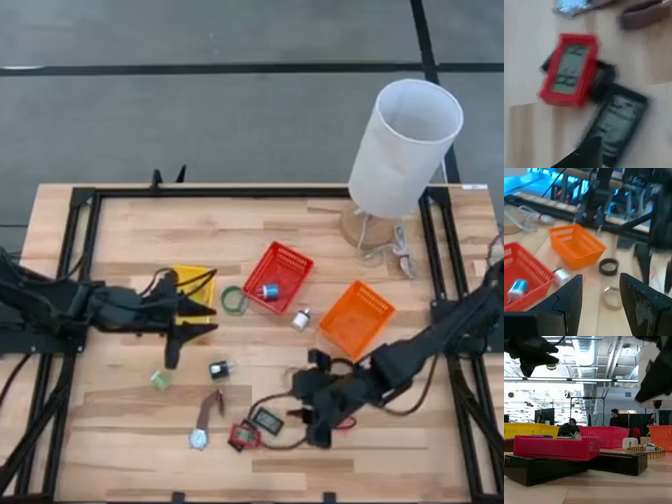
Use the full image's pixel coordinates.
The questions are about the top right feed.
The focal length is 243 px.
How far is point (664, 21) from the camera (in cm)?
22.5
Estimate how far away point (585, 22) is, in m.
0.24
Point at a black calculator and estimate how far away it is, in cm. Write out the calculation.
Position in the image: (617, 122)
Endpoints: (596, 116), (633, 135)
Apparent size = √((633 − 596)² + (135 − 116)²) = 42 px
Actual size ≈ 3.3 cm
Distance from the camera = focal length × actual size ÷ apparent size = 243 × 3.3 ÷ 42 = 19.1 cm
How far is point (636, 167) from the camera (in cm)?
18.1
